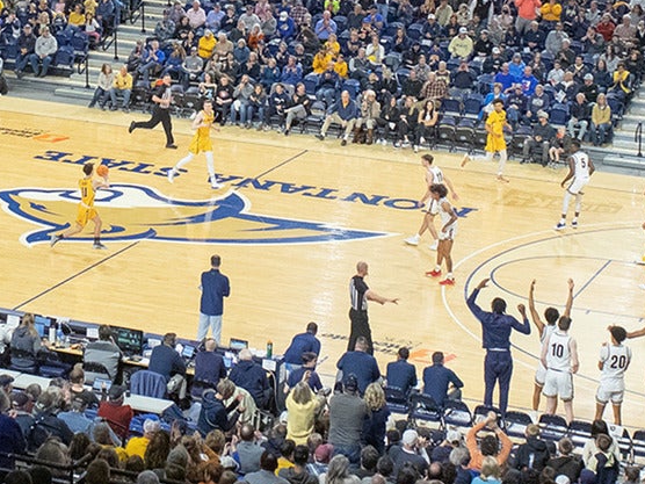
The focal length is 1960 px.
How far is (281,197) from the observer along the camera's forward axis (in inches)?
1244

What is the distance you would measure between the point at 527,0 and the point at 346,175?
7.39 metres

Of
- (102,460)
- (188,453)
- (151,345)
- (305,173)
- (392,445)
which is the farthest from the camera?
(305,173)

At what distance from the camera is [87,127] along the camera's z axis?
3673 cm

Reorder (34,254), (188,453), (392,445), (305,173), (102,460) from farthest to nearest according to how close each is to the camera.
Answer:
(305,173) > (34,254) > (392,445) > (188,453) > (102,460)

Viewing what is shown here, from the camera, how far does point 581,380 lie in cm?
2299

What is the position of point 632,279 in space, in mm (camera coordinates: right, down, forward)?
(4280, 510, 27542)

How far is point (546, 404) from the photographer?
22.2 m

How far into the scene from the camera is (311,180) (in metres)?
33.1

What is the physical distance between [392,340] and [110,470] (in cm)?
1236

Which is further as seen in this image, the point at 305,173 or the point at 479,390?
the point at 305,173

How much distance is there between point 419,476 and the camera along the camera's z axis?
14598 millimetres

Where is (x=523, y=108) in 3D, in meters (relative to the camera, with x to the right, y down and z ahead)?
(3.66, -2.44, 36.10)

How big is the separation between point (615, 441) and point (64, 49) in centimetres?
2333

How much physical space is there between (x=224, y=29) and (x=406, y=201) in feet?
31.9

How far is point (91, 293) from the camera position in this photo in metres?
25.4

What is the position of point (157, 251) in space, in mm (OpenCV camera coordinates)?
(-2350, 133, 27753)

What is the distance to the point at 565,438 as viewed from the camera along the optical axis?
658 inches

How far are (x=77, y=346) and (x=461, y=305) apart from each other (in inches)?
255

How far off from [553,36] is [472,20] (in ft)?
6.08

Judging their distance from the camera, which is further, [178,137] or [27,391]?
[178,137]

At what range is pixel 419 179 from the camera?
33653 millimetres
